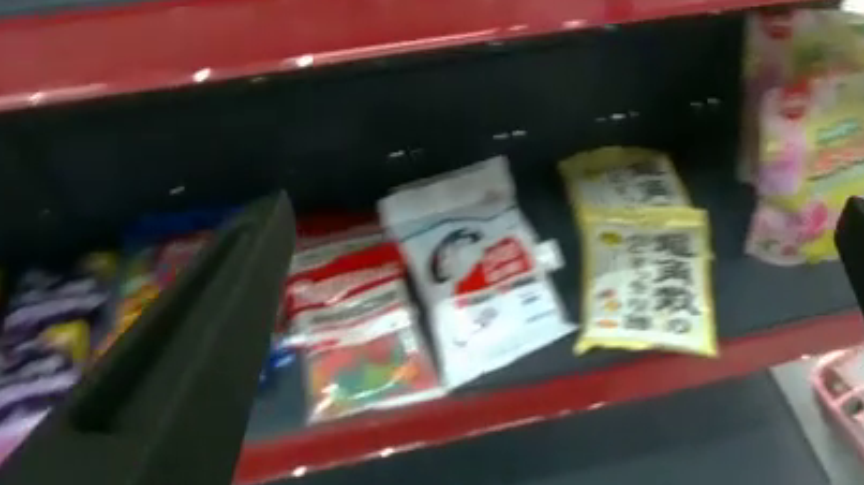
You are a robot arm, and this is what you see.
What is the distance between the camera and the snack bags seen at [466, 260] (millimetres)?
699
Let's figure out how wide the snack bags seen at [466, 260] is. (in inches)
5.1
